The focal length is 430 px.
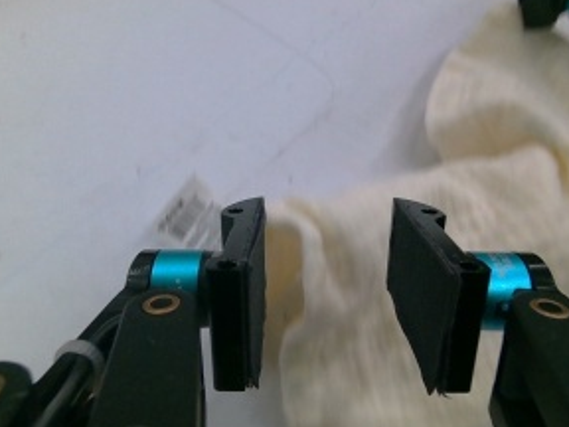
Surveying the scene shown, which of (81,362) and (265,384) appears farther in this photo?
(265,384)

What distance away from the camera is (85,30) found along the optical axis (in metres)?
0.244

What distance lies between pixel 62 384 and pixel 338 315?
0.100 metres

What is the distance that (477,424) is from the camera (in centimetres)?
16.0

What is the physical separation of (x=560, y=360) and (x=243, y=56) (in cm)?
23.7

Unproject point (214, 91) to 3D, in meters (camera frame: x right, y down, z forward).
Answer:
(-0.038, -0.067, 0.235)

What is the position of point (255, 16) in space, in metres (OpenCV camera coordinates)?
(-0.019, -0.129, 0.280)

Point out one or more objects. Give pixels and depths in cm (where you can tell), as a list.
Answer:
- small white tag (186,212): 19.2 cm
- cloth (538,174)

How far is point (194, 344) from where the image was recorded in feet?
0.198

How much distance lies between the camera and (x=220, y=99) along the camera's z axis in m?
0.233

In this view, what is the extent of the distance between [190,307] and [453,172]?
0.515 ft

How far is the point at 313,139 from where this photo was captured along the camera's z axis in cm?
22.9

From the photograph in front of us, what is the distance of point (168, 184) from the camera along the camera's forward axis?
198mm

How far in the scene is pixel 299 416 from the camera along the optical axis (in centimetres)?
14.3

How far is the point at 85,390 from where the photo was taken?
0.062m

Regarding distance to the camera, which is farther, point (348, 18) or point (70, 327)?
point (348, 18)

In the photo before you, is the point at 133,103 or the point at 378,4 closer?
the point at 133,103
